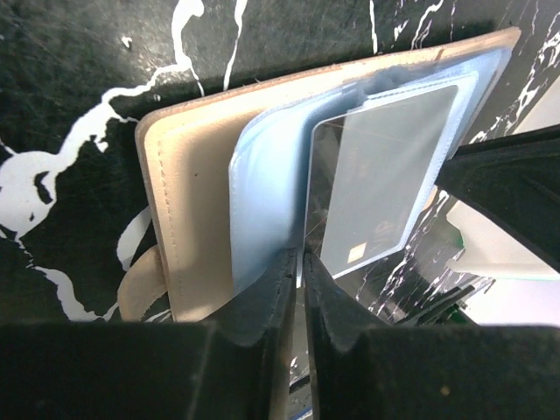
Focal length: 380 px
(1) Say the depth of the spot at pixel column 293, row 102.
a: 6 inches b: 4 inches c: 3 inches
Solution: b
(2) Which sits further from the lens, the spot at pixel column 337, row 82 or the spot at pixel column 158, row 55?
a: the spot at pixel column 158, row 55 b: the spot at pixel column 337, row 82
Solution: b
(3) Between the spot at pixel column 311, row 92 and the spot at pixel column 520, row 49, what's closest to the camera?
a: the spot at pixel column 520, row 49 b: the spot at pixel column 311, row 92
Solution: b
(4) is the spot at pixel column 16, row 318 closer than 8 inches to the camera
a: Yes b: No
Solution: a
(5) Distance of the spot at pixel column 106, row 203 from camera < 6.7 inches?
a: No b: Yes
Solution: b
